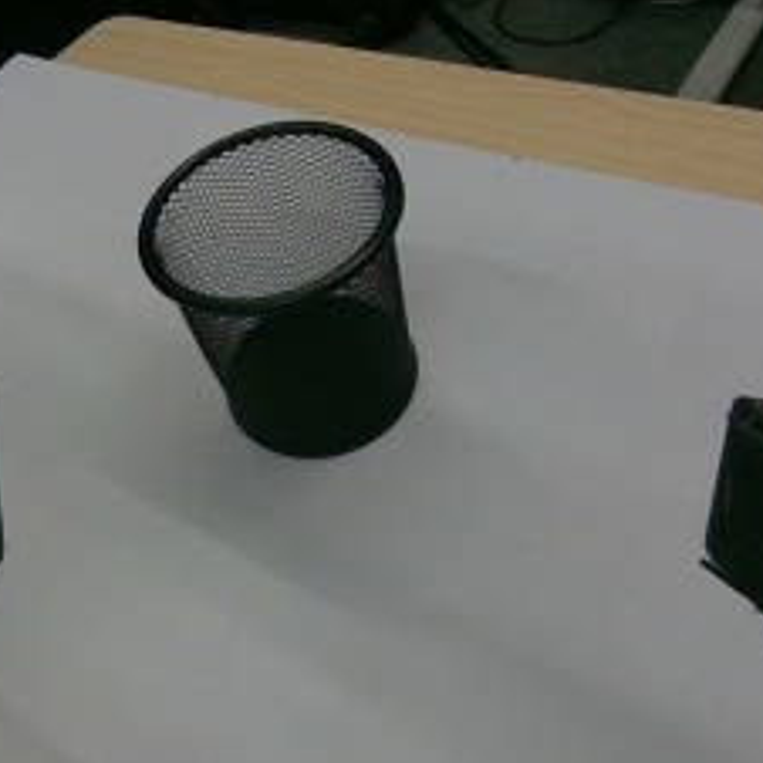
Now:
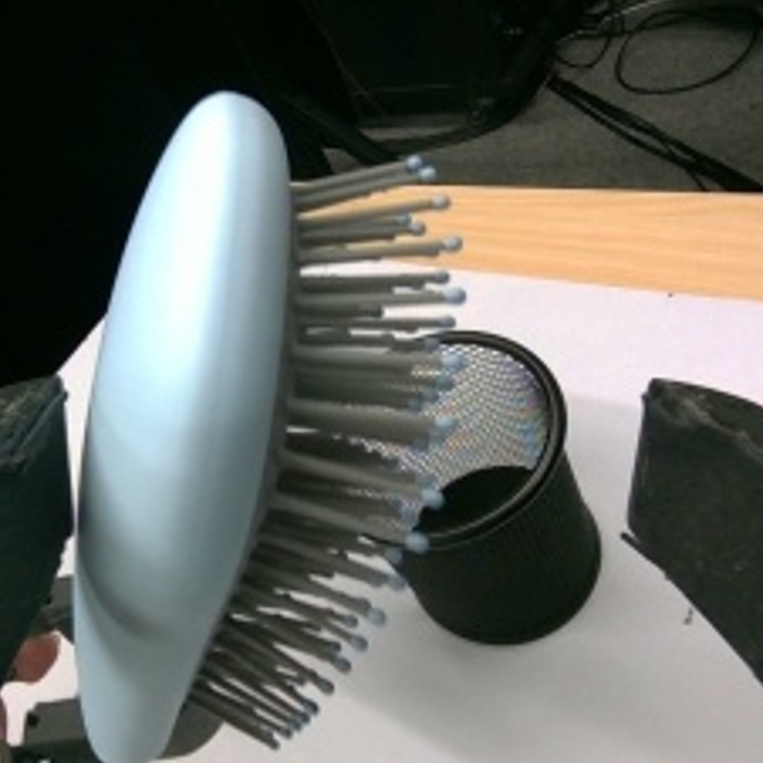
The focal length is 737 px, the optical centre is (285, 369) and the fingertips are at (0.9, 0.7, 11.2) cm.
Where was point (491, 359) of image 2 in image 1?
[335, 151]
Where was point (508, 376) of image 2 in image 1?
[349, 165]
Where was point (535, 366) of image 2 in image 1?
[382, 159]
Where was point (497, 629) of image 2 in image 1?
[300, 440]
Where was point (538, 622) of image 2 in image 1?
[344, 437]
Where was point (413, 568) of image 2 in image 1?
[223, 364]
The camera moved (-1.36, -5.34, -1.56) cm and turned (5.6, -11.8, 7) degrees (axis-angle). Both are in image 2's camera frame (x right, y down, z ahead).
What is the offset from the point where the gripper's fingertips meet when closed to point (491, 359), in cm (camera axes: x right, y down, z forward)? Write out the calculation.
In image 1: (335, 151)
Lens distortion: small
Corrected for the turn = (335, 151) rotated by (-5.6, 11.8, -7) degrees = (465, 208)
Shift in y = 208 − 359 = -151 px
Pixels from centre = 208 − 369 = -161 px
Depth = (focal length × move down − pixels from centre × move ahead) / shift = (737 × (-5.34) − (-161) × (-1.56)) / (-151) = (-3935.58 − 251.16) / (-151) = -4186.74 / (-151) = 27.7 cm
Right of the camera = (x − centre x) × depth / focal length = (491 − 285) × 27.7 / 737 = 7.7 cm
Down from the camera = (y − centre y) × depth / focal length = (359 − 369) × 27.7 / 737 = -0.4 cm
Offset = (right, down, depth) − fingertips = (7.7, -0.4, 27.7) − (0.9, 0.7, 11.2) = (6.8, -1.1, 16.5) cm
Would the fingertips close on that exact spot? no
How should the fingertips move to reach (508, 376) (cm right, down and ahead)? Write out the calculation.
In image 1: (349, 165)
Lens distortion: small
Corrected for the turn = (349, 165) rotated by (-5.6, 11.8, -7) degrees = (482, 219)
Shift in y = 219 − 376 = -157 px
Pixels from centre = 219 − 369 = -150 px
Depth = (focal length × move down − pixels from centre × move ahead) / shift = (737 × (-5.34) − (-150) × (-1.56)) / (-157) = (-3935.58 − 234) / (-157) = -4169.58 / (-157) = 26.6 cm
Right of the camera = (x − centre x) × depth / focal length = (508 − 285) × 26.6 / 737 = 8.0 cm
Down from the camera = (y − centre y) × depth / focal length = (376 − 369) × 26.6 / 737 = 0.3 cm
Offset = (right, down, depth) − fingertips = (8.0, 0.3, 26.6) − (0.9, 0.7, 11.2) = (7.1, -0.4, 15.4) cm
Would the fingertips close on that exact spot? no
